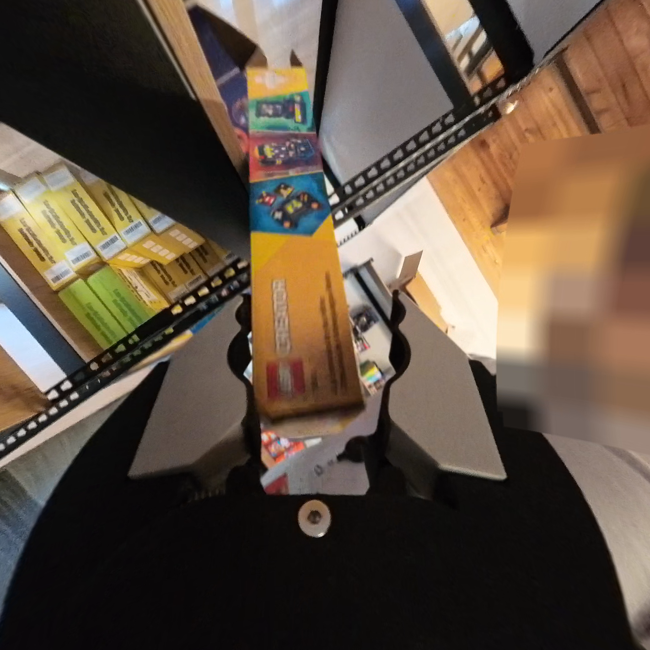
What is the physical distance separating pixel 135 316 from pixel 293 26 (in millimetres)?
1000

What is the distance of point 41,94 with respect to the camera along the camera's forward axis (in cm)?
7.8

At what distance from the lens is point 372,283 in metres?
2.487

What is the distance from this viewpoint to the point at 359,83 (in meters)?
1.014

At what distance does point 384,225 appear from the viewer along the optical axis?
2.928 meters

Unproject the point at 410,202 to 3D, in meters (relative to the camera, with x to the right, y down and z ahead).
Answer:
(0.887, -1.274, 2.925)

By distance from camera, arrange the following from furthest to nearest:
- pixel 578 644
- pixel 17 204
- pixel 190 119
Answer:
pixel 17 204, pixel 190 119, pixel 578 644

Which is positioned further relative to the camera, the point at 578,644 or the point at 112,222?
the point at 112,222

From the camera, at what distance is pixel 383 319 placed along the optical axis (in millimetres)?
3034

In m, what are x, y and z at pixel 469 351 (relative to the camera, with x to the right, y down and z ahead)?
(1.383, 0.243, 2.743)

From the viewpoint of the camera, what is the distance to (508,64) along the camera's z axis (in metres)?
0.532

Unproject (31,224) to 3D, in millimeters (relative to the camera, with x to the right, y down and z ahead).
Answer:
(-713, -245, 687)

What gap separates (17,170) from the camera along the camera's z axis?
74.7 cm

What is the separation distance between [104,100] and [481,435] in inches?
5.81

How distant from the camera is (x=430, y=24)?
64.7 cm

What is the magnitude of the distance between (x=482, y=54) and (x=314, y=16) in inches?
48.60

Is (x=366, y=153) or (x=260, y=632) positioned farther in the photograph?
(x=366, y=153)

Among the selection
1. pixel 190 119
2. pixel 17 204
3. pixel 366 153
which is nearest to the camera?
pixel 190 119

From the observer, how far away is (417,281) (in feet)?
8.150

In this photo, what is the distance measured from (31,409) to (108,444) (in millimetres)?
635

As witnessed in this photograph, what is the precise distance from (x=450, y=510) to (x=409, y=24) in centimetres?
95.5

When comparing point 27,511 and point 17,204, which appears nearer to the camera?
point 17,204

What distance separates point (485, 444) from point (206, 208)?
8.15 inches
